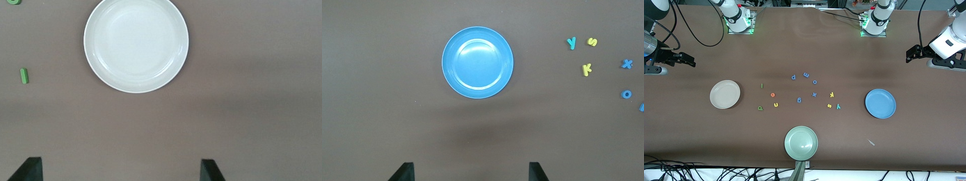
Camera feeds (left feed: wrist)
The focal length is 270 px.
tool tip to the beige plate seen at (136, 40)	38.0 cm.
